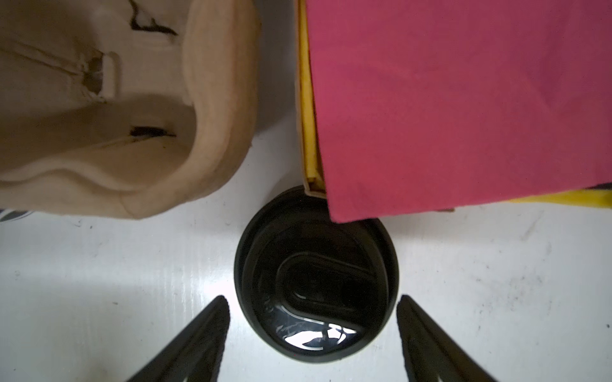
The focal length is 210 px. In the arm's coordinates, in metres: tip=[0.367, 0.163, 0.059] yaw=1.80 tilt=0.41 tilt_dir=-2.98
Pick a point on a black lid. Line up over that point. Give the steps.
Black lid: at (315, 272)
Spot straight below the gripper: (310, 292)
Offset right in the picture ≈ 0.003 m
Offset up in the picture ≈ 0.010 m
Picture right, in the arm's axes = (cos(yaw), sin(yaw)) = (cos(1.80), sin(1.80)) = (-0.227, 0.974)
Picture up, in the arm's axes = (-sin(yaw), cos(yaw)) = (-0.974, -0.227)
Move = offset right × picture right + offset up × picture up = 0.003 × (-0.227, 0.974) + 0.010 × (-0.974, -0.227) = (-0.010, 0.001) m
New position = tip + move = (0.367, 0.163) + (-0.010, 0.001) = (0.357, 0.164) m
Distance to move = √((-0.010)² + 0.001²) = 0.010 m
Lined up already (within 0.02 m)? 0.010 < 0.02, so yes
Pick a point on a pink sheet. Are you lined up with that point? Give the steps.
Pink sheet: at (464, 94)
Spot straight below the gripper: (310, 292)
Offset right in the picture ≈ 0.061 m
Offset up in the picture ≈ 0.083 m
Picture right, in the arm's axes = (cos(yaw), sin(yaw)) = (cos(1.80), sin(1.80)) = (-0.227, 0.974)
Picture up, in the arm's axes = (-sin(yaw), cos(yaw)) = (-0.974, -0.227)
Move = offset right × picture right + offset up × picture up = 0.061 × (-0.227, 0.974) + 0.083 × (-0.974, -0.227) = (-0.095, 0.041) m
New position = tip + move = (0.367, 0.163) + (-0.095, 0.041) = (0.272, 0.204) m
Distance to move = √((-0.095)² + 0.041²) = 0.103 m
Lined up (within 0.02 m)? 0.103 ≥ 0.02, so no
